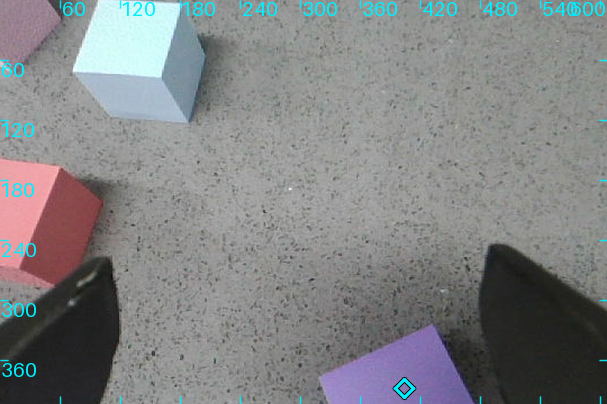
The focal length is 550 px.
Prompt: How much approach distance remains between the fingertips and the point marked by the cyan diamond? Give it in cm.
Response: The point marked by the cyan diamond: 10.1 cm.

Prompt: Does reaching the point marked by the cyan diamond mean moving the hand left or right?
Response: Confirmed: right.

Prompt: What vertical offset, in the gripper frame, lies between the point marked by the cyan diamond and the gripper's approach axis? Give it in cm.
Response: Estimate: 12.4 cm down.

